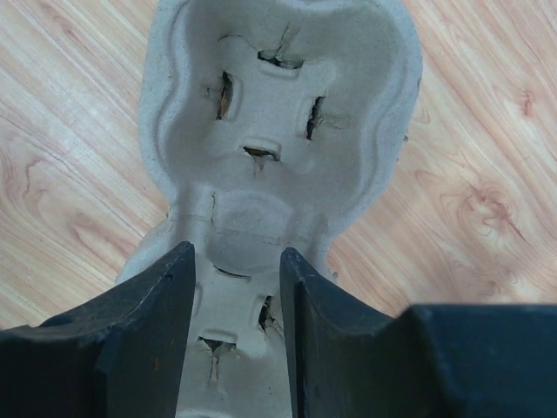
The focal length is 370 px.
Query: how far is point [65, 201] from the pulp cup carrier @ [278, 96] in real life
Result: ~14.4 centimeters
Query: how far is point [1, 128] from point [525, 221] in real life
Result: ~34.3 centimeters
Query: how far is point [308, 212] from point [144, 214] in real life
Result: ~11.5 centimeters
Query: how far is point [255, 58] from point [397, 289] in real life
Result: ~18.3 centimeters
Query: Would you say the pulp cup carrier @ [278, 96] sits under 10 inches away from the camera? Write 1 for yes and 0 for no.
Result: 1
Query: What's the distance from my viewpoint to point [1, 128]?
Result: ~20.3 centimeters
